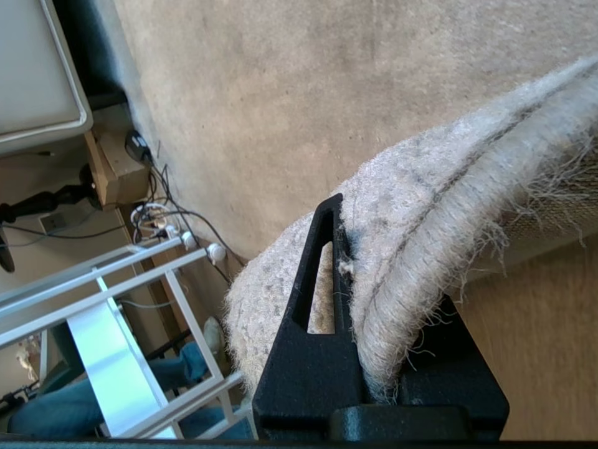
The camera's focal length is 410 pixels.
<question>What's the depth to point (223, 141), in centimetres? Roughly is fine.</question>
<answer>86 cm.</answer>
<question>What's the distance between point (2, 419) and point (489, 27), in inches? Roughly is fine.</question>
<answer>62 in.</answer>
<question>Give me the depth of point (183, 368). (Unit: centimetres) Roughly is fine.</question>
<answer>147 cm.</answer>
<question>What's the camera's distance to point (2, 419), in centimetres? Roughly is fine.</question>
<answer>123 cm.</answer>
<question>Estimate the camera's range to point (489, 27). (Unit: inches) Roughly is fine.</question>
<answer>13 in.</answer>
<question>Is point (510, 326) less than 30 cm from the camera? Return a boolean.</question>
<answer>False</answer>
